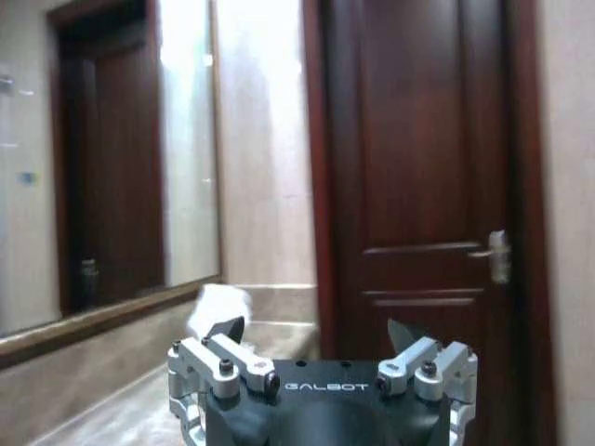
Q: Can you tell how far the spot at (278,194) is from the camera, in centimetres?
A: Approximately 131.6 cm.
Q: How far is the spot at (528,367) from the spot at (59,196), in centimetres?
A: The distance is about 223.6 cm.
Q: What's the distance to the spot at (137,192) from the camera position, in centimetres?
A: It's roughly 163.1 cm from the lens.
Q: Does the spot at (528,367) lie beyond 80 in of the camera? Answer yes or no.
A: No
